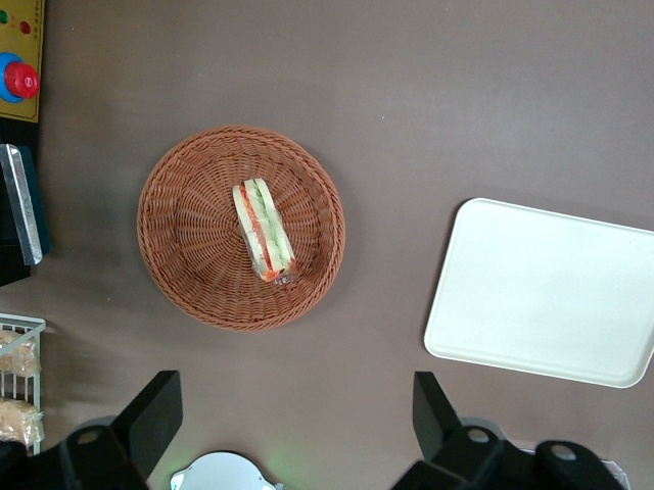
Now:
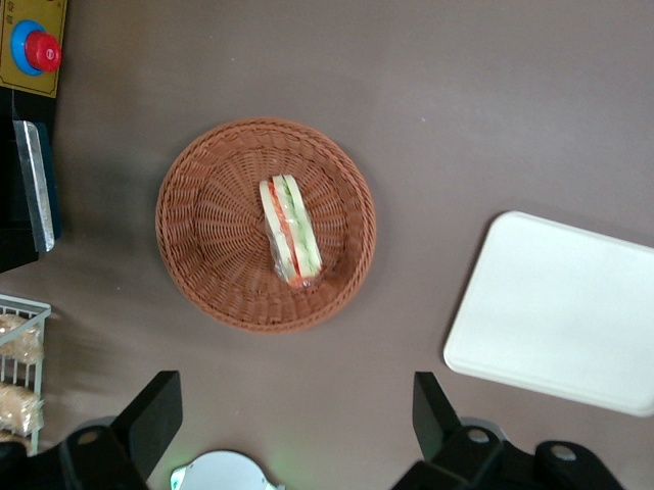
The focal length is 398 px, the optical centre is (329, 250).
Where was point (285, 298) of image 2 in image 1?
[266, 296]
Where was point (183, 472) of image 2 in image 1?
[182, 475]
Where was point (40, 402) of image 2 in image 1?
[39, 414]
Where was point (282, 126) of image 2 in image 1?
[248, 132]
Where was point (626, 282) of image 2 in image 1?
[594, 258]
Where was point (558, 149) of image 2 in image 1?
[514, 135]
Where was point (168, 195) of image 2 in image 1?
[147, 205]
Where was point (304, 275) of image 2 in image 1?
[275, 269]
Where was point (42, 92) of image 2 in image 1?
[23, 117]
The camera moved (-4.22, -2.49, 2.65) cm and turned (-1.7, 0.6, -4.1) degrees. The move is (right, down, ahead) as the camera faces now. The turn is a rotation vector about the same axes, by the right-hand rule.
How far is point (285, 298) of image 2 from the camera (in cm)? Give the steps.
Match in image 1: (266, 296)
Lens distortion: small
Corrected for the turn = (266, 296) rotated by (1.7, -0.6, 4.1) degrees = (259, 279)
Parallax in x = 259 - 285 = -26 px
Pixels from centre = 259 - 329 = -70 px
Depth = (focal length × move right - pixels from centre × move ahead) / parallax = (398 × (-4.22) - (-70) × 2.65) / (-26) = (-1679.56 - (-185.5)) / (-26) = -1494.06 / (-26) = 57.5 cm
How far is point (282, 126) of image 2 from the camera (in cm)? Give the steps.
Match in image 1: (248, 132)
Lens distortion: small
Corrected for the turn = (248, 132) rotated by (1.7, -0.6, 4.1) degrees = (252, 113)
Parallax in x = 252 - 282 = -30 px
Pixels from centre = 252 - 329 = -77 px
Depth = (focal length × move right - pixels from centre × move ahead) / parallax = (398 × (-4.22) - (-77) × 2.65) / (-30) = (-1679.56 - (-204.05)) / (-30) = -1475.51 / (-30) = 49.2 cm
